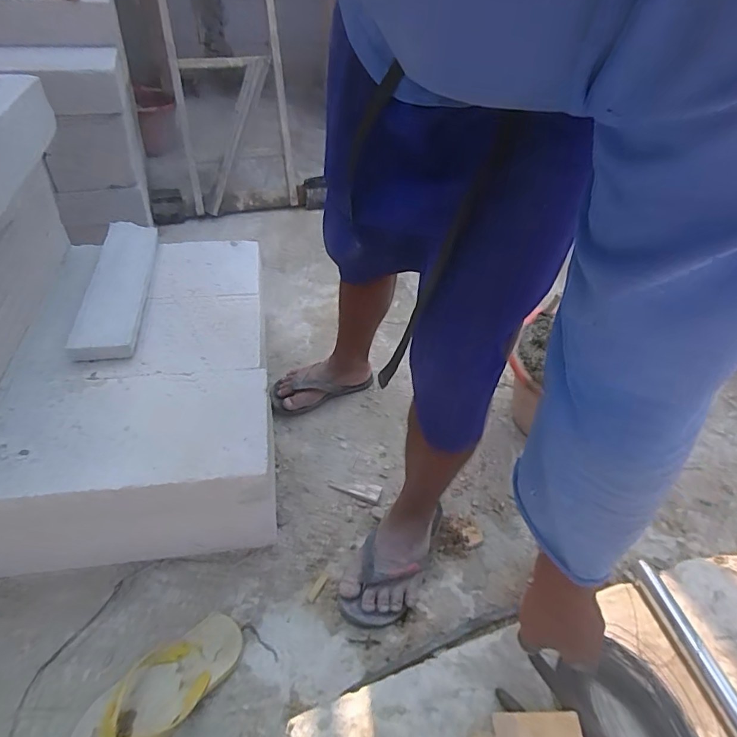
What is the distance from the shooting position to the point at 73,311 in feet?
3.067

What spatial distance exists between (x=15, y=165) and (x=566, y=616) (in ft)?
3.127

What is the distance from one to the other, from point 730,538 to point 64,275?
1359 millimetres

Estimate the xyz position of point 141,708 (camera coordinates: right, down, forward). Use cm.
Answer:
(-29.5, 43.4, 64.4)

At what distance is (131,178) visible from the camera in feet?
4.097

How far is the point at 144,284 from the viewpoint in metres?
0.888

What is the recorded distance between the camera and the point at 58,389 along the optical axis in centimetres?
72.5

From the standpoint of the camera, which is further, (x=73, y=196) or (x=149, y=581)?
(x=73, y=196)

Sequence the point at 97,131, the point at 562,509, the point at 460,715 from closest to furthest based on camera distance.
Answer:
the point at 562,509, the point at 460,715, the point at 97,131

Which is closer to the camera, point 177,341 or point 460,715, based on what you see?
point 460,715

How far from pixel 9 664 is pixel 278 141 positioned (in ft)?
4.623

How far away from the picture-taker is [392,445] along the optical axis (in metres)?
0.954

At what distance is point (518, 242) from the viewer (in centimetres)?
43.5

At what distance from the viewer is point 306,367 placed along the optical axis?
3.443 feet

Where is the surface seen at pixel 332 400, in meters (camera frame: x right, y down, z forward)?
(-0.079, 0.062, 1.012)

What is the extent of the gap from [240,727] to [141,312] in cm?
64.4

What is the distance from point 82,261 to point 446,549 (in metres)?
0.941

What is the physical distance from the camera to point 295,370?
1.052m

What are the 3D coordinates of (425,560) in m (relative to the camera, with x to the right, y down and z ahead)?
(0.090, 0.310, 0.816)

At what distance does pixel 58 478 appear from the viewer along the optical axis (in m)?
0.623

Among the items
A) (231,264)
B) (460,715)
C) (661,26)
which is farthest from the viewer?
(231,264)

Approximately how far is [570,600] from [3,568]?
0.779 metres

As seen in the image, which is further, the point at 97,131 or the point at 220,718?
the point at 97,131
